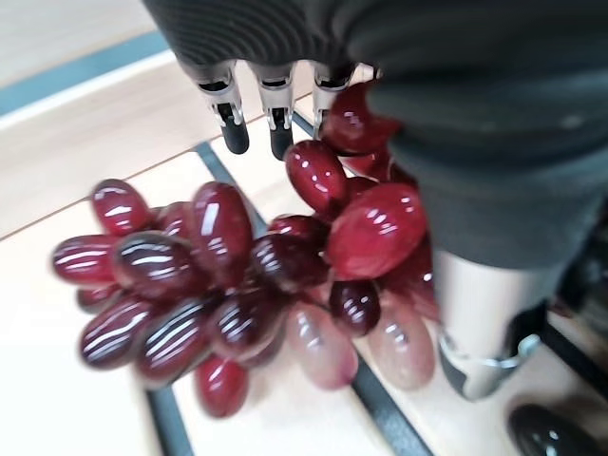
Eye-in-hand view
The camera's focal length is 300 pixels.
Prompt: Estimate the distance from the camera to the spot at (323, 234).
(a) 0.060 metres
(b) 0.118 metres
(c) 0.084 metres
(d) 0.165 metres
Response: b

Prompt: distance from camera to the spot at (533, 357)?
(a) 0.189 metres
(b) 0.121 metres
(c) 0.077 metres
(d) 0.049 metres
Response: b

Prompt: Give me the range from the camera to the spot at (465, 43).
(a) 0.044 metres
(b) 0.024 metres
Response: a

